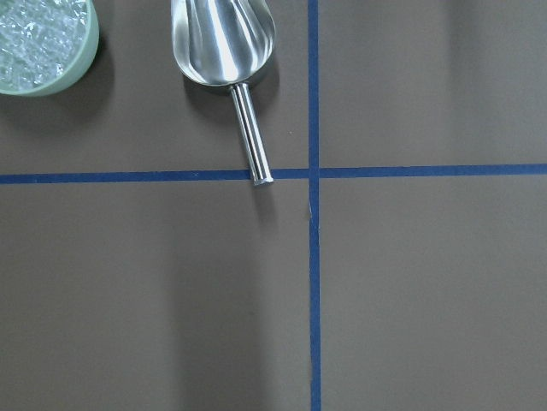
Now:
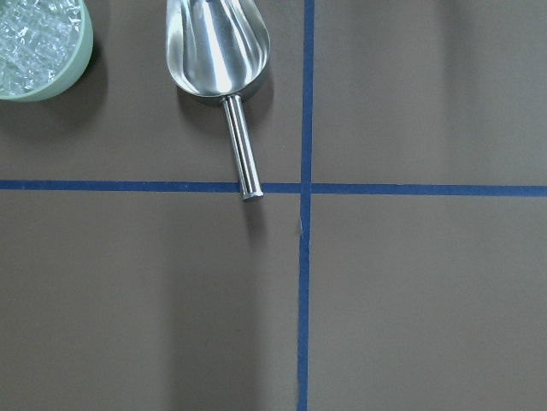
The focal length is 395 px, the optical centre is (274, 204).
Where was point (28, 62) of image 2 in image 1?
[35, 56]
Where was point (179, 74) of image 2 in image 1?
[186, 64]
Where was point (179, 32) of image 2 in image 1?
[184, 22]
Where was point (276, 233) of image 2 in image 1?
[286, 218]
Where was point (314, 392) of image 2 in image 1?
[327, 370]
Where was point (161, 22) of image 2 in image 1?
[165, 12]
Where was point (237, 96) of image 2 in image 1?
[244, 84]
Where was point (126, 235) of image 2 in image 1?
[140, 224]
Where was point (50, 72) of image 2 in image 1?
[59, 66]
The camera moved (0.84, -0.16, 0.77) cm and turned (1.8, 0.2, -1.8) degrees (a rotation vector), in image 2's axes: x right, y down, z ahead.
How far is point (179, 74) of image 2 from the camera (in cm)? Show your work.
Match in image 1: (186, 64)
Lens distortion: small
Corrected for the turn = (186, 64) rotated by (-1.8, -0.2, 1.8) degrees = (190, 75)
Disparity in x = 190 - 179 = 11 px
Pixels from centre = 190 - 274 = -84 px
Depth = (focal length · move right - pixels from centre · move ahead) / disparity = (395 · 0.84 - (-84) · 0.77) / 11 = (331.8 - (-64.68)) / 11 = 396.48 / 11 = 36.0 cm
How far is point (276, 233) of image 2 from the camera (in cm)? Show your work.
Match in image 1: (286, 218)
Lens distortion: small
Corrected for the turn = (286, 218) rotated by (-1.8, -0.2, 1.8) degrees = (284, 231)
Disparity in x = 284 - 276 = 8 px, too small to triangulate
Depth by eye ≈ 38.6 cm
